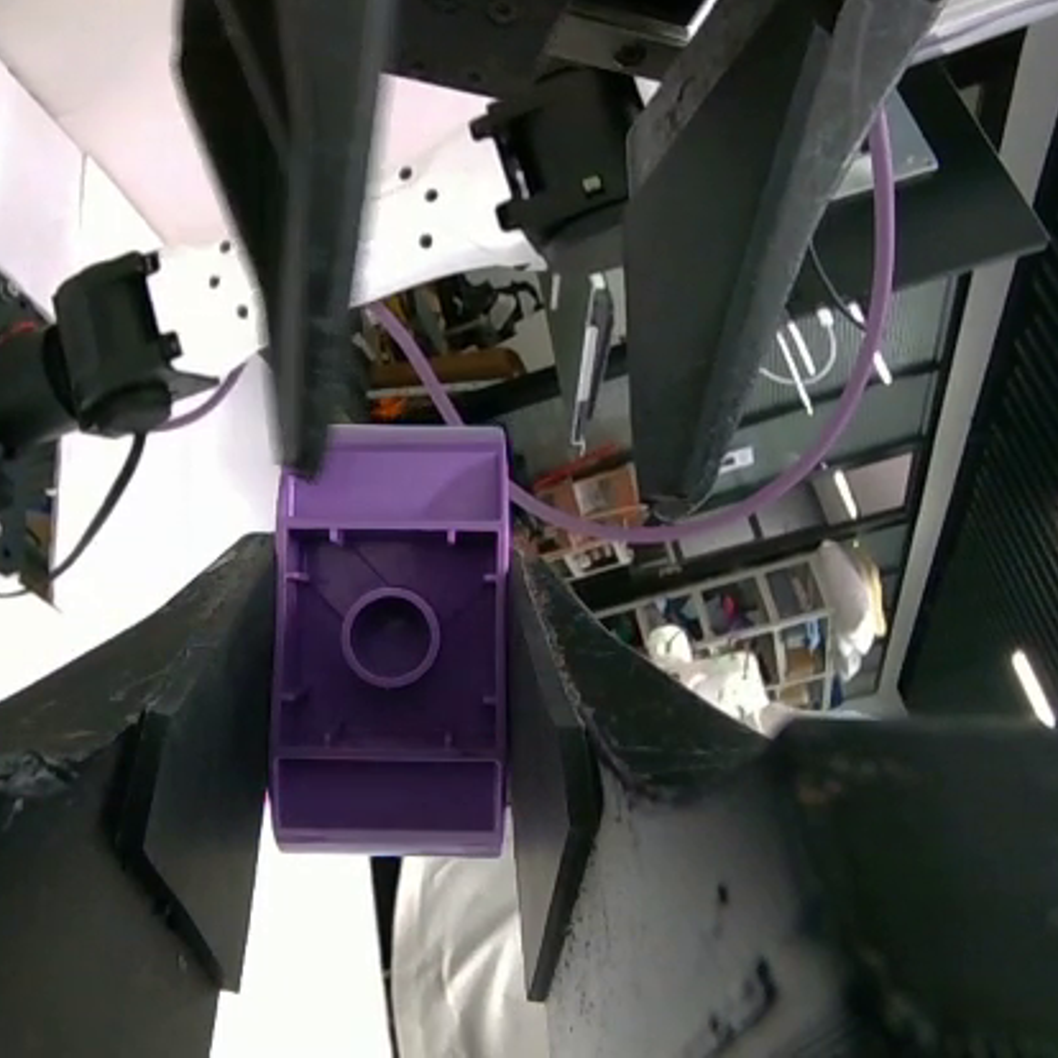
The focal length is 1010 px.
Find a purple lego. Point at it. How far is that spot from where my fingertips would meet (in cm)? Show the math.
Where the fingertips would meet: pixel (391, 566), depth ≈ 14.9 cm
Purple lego: pixel (394, 540), depth ≈ 14.0 cm
Forward = object depth − fingertip depth = 14.0 − 14.9 = -0.9 cm
Right of the fingertips ≈ 0.1 cm
Down from the fingertips ≈ -0.5 cm
Total distance = √(forward² + right² + down²) = √((-0.9)² + 0.1² + (-0.5)²) = 1.0 cm
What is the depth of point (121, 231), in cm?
83.4
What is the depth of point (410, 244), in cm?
48.7
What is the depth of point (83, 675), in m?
0.092
